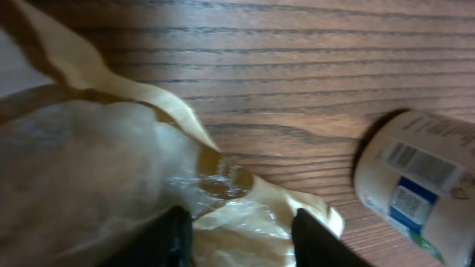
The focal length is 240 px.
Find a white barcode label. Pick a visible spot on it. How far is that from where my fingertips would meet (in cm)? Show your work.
Where the fingertips would meet: at (236, 219), depth ≈ 9.5 cm
White barcode label: at (436, 173), depth ≈ 10.6 cm
Forward = object depth - fingertip depth = 10.6 - 9.5 = 1.1 cm
Right of the fingertips ≈ 8.9 cm
Down from the fingertips ≈ -1.6 cm
Distance = sqrt(forward^2 + right^2 + down^2) = sqrt(1.1^2 + 8.9^2 + (-1.6)^2) = 9.1 cm
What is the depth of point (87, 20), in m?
0.07
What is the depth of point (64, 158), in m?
0.08
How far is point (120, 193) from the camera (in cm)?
8.5
